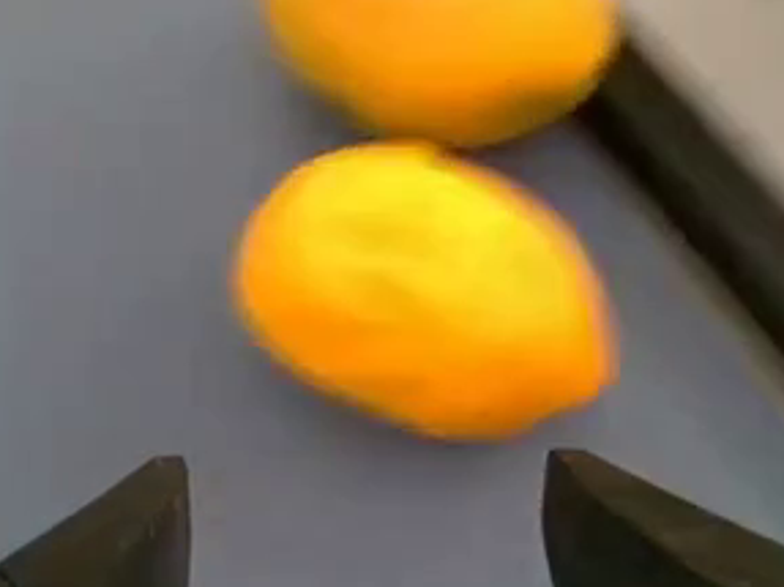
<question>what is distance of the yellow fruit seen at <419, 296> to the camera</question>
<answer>164 millimetres</answer>
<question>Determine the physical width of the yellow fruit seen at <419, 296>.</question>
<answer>52 millimetres</answer>
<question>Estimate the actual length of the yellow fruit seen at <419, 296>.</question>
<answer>80 millimetres</answer>
